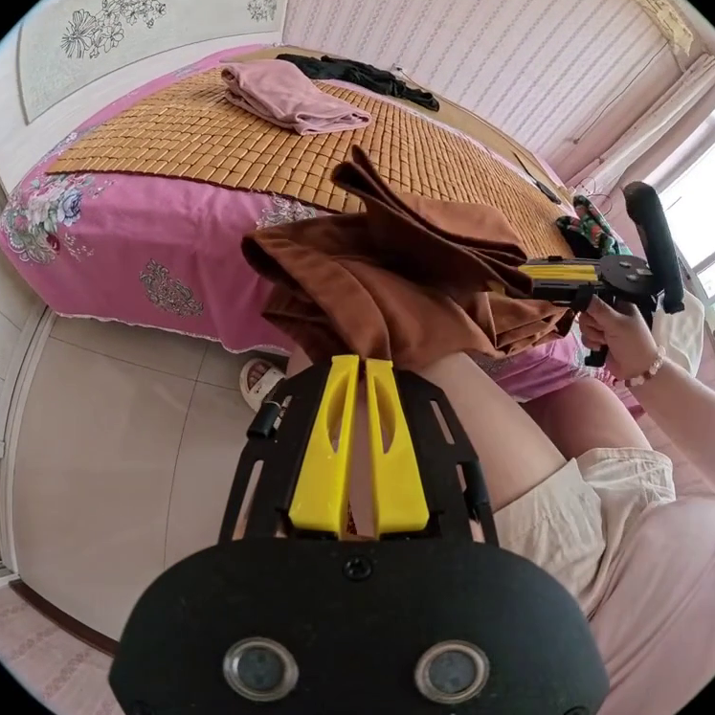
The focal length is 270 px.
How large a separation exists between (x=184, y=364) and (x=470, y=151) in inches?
48.78

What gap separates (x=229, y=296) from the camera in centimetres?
40.1

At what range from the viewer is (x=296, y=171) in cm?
38.6

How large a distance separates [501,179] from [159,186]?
1032 mm

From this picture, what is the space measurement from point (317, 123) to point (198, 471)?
0.91 meters

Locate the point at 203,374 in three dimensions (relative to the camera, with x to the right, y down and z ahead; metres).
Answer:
(-0.454, 0.051, 0.721)

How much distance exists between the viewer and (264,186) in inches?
13.81

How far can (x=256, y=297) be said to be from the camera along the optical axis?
0.40 m

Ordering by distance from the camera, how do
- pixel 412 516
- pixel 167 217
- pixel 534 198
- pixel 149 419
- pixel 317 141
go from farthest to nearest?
pixel 534 198, pixel 149 419, pixel 317 141, pixel 167 217, pixel 412 516

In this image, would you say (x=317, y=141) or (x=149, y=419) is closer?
(x=317, y=141)

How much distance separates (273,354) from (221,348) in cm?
18.6

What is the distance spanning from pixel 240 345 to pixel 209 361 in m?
0.28

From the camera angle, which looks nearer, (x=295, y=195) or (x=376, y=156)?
(x=295, y=195)

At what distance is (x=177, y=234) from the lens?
0.31 metres

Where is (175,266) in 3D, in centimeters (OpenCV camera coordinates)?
(-28.1, -13.9, 34.8)

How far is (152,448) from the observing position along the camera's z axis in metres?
0.59

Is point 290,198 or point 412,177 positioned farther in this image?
point 412,177

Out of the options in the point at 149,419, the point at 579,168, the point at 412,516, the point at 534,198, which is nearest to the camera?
the point at 412,516

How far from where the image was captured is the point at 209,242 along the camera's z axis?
0.32m

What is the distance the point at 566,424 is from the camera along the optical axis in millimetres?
458

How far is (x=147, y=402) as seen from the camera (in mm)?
629

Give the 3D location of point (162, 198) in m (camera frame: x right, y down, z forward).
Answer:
(-0.295, -0.235, 0.299)

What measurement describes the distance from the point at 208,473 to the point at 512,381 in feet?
2.70
